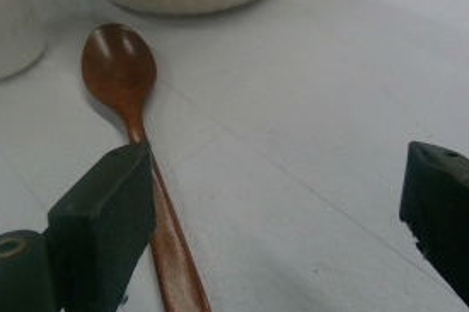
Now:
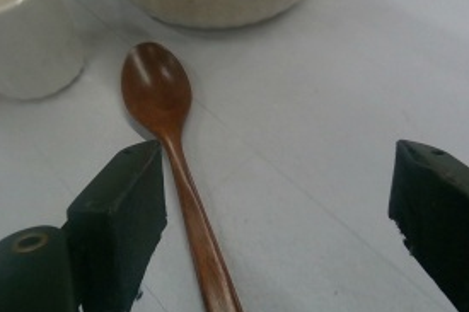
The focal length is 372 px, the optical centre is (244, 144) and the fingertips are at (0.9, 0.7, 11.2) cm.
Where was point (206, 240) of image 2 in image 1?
[164, 216]
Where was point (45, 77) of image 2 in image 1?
out of view
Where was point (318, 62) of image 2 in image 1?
[292, 45]
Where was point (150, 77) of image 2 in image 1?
[114, 58]
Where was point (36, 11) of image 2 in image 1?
out of view
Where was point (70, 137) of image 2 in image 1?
[24, 120]
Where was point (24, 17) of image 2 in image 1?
out of view
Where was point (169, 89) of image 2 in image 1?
[133, 69]
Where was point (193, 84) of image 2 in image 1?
[159, 65]
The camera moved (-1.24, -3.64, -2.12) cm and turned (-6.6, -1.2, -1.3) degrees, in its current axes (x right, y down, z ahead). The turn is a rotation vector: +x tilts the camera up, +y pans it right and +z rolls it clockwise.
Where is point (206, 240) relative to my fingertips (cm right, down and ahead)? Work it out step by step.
Match in image 1: (164, 216)
Lens distortion: small
Without the rotation = (164, 216) rotated by (6.6, 1.2, 1.3) degrees = (172, 170)
Parallax in y = 170 - 240 = -70 px
Pixels from centre = 170 - 144 = 26 px
Depth = (focal length * move down - pixels from centre * move ahead) / parallax = (372 * (-3.64) - 26 * (-2.12)) / (-70) = (-1354.08 - (-55.12)) / (-70) = -1298.96 / (-70) = 18.6 cm
Right of the camera = (x - centre x) * depth / focal length = (206 - 244) * 18.6 / 372 = -1.9 cm
Down from the camera = (y - centre y) * depth / focal length = (240 - 144) * 18.6 / 372 = 4.8 cm
From the fingertips = (right, down, depth) - fingertips = (-1.9, 4.8, 18.6) - (0.9, 0.7, 11.2) = (-2.8, 4.1, 7.4) cm
Between the fingers? no
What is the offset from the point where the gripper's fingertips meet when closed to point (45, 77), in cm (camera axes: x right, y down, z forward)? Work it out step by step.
Match in image 1: out of view, so can't triangulate
Depth ≈ 22.6 cm
Right of the camera = (x - centre x) * depth / focal length = (45 - 244) * 22.6 / 372 = -12.1 cm
Down from the camera = (y - centre y) * depth / focal length = (77 - 144) * 22.6 / 372 = -4.1 cm
From the fingertips = (right, down, depth) - fingertips = (-12.1, -4.1, 22.6) - (0.9, 0.7, 11.2) = (-13.0, -4.8, 11.4) cm
Between the fingers? no
